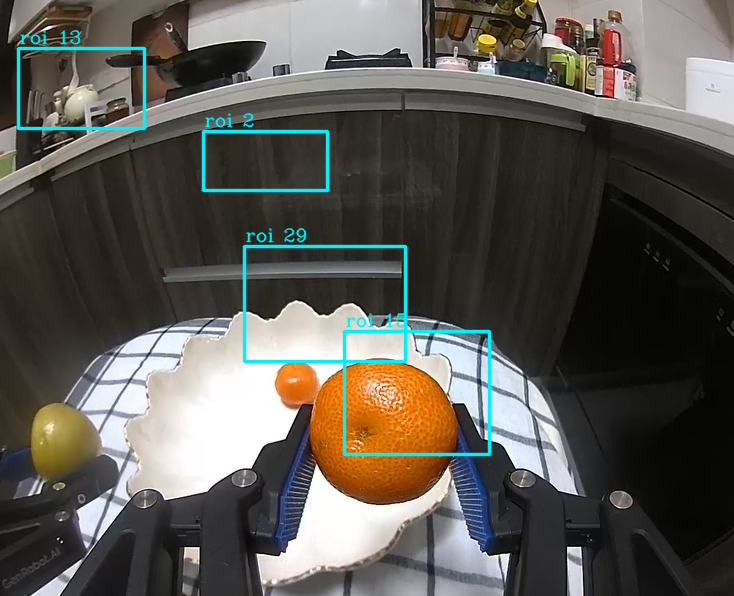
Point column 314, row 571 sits 151 mm from the camera.
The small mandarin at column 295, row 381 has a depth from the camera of 318 mm.
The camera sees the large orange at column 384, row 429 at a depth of 87 mm.
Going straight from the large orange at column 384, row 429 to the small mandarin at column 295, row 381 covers 246 mm.
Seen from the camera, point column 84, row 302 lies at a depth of 822 mm.
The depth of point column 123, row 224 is 687 mm.
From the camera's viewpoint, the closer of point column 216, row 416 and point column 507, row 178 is point column 216, row 416.
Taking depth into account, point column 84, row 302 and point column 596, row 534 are 1218 mm apart.
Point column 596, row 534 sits 53 mm from the camera.
